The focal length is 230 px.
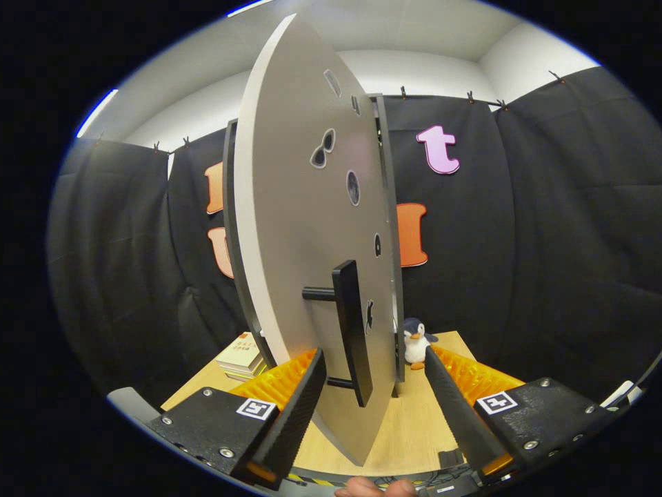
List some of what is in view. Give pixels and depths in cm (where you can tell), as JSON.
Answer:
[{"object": "small penguin plush", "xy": [416, 342], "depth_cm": 58.8}, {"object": "light wooden tabletop", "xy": [408, 428]}]

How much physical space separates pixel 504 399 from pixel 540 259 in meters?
0.988

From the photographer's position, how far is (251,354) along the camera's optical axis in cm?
64.8

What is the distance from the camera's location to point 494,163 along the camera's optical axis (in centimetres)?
69.5

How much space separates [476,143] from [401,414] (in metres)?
1.149

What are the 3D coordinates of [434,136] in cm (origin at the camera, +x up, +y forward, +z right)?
(53.9, 75.0, 39.7)

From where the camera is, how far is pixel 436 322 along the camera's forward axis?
32.32 inches

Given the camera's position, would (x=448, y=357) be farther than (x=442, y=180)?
No

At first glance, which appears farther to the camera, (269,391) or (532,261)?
(532,261)

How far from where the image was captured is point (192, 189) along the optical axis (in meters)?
0.968

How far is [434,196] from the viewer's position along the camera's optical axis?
777 millimetres

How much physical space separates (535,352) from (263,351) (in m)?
1.169

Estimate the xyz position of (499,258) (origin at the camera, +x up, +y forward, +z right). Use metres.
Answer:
(-0.040, 0.725, 0.671)

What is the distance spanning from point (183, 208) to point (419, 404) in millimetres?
1335

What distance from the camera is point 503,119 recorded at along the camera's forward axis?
645 millimetres

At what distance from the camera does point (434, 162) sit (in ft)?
2.504

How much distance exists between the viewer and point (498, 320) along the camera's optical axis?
740 millimetres

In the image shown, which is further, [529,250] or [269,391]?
[529,250]
